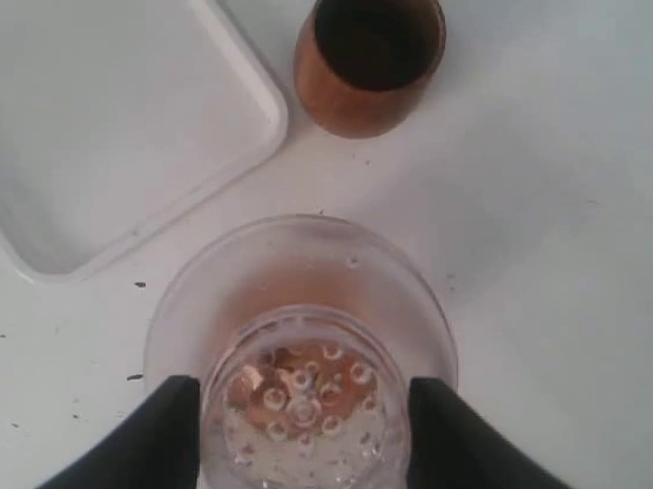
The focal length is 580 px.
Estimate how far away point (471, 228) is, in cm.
33.6
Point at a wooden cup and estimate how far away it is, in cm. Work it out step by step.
Position in the image: (368, 58)
Edge pixels: (294, 69), (436, 69)
Size in pixels = 436 - 294 = 142 px
Physical size: about 7.1 cm
Distance = focal length * physical size / size in pixels = 580 * 7.1 / 142 = 29.0 cm
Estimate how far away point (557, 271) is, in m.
0.338
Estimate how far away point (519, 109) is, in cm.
34.4
